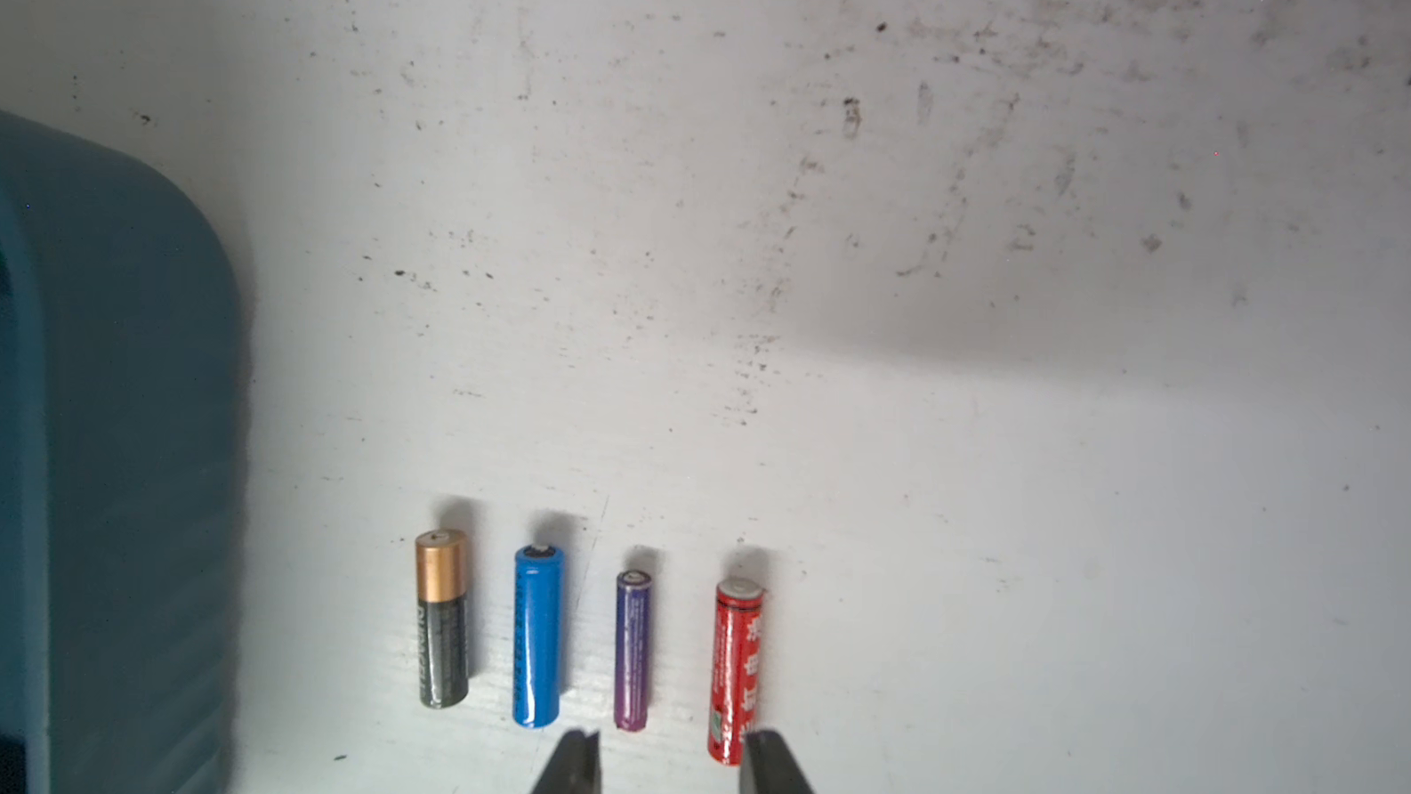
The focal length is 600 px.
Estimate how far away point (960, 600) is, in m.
0.17
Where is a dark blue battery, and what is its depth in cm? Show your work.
Pixel: (538, 617)
Edges: (535, 727), (540, 546)
Apparent size = √((540 - 535)² + (727 - 546)²) = 181 px
Actual size ≈ 5.1 cm
Distance from the camera = focal length × actual size / apparent size = 600 × 5.1 / 181 = 16.9 cm
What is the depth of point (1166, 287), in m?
0.15
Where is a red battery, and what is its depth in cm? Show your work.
Pixel: (739, 598)
Edges: (730, 765), (741, 578)
Apparent size = √((741 - 730)² + (765 - 578)²) = 187 px
Actual size ≈ 4.9 cm
Distance from the camera = focal length × actual size / apparent size = 600 × 4.9 / 187 = 15.7 cm
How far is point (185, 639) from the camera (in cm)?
17.0
